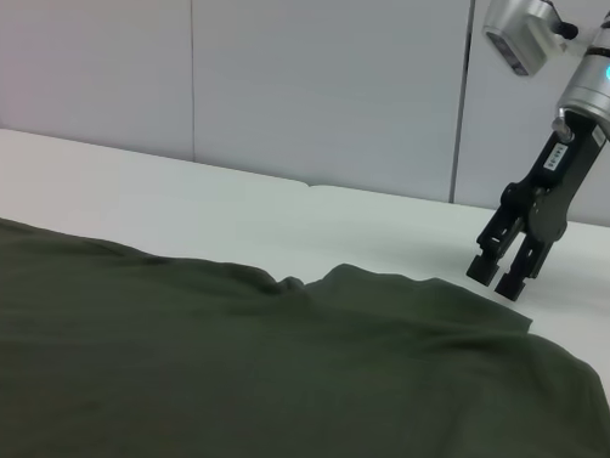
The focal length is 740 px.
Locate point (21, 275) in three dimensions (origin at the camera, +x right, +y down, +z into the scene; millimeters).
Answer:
(-233, 38, 614)

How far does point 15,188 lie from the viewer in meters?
0.851

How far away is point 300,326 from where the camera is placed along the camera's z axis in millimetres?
540

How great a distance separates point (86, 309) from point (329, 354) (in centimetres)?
19.0

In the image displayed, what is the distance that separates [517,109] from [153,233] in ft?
1.352

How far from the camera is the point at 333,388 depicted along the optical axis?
1.513 feet

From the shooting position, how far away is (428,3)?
0.819m

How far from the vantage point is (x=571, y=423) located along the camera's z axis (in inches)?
16.97

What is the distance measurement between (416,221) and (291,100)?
23.9cm

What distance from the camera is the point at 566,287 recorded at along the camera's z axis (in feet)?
2.095

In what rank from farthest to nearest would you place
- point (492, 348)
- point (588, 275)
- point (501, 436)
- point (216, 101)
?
point (216, 101)
point (588, 275)
point (492, 348)
point (501, 436)

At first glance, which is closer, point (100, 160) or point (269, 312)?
point (269, 312)

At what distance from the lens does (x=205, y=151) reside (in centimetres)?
100.5

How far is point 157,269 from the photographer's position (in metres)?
0.636

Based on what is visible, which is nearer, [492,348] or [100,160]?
[492,348]

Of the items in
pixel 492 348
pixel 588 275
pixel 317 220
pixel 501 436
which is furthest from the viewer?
pixel 317 220

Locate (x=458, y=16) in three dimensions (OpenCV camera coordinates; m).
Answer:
(0.167, -0.232, 0.809)

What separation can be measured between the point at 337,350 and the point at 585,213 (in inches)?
17.08

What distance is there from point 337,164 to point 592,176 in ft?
0.972

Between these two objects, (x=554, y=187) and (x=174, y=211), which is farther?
(x=174, y=211)

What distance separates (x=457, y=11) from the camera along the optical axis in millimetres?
808

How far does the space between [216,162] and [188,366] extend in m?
0.553

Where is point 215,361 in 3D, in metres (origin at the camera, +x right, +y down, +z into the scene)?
(-0.059, 0.087, 0.489)
